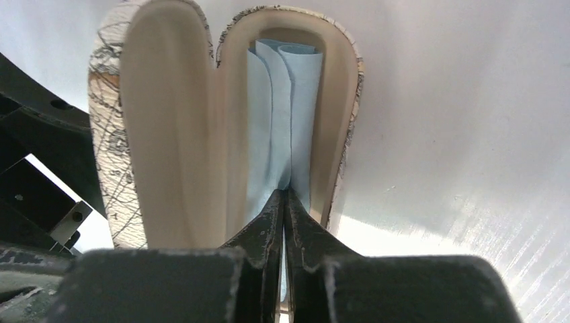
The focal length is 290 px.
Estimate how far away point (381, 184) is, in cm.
12.8
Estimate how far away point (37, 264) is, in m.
0.09
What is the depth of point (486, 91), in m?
0.10
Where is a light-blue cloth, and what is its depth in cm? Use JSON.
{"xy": [283, 63], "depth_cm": 10.8}
